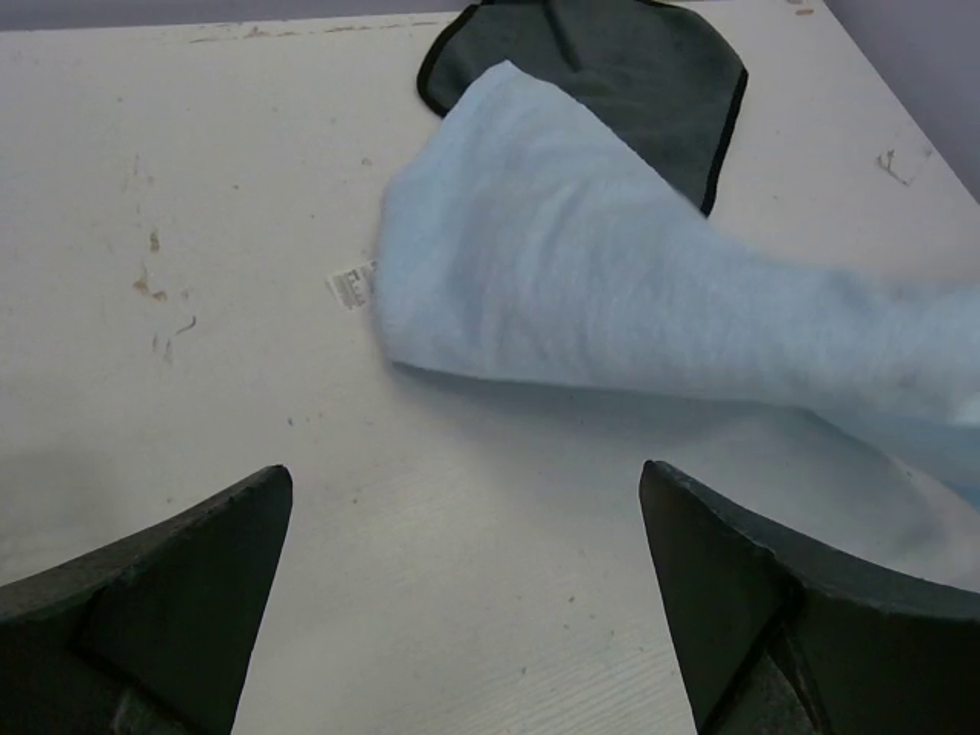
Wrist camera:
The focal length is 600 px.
> The gripper needs to line up with the light blue towel at (545, 261); what side-to-side move does that take?
My estimate is 4cm to the right.
> Is the white label at (352, 287) on the gripper's right or left side?
That's left.
> how far ahead along the gripper direction is the light blue towel at (545, 261)
21cm in the pointing direction.
> tcp to the white label at (352, 287) along the approach axis, how far
The white label at (352, 287): 24cm.
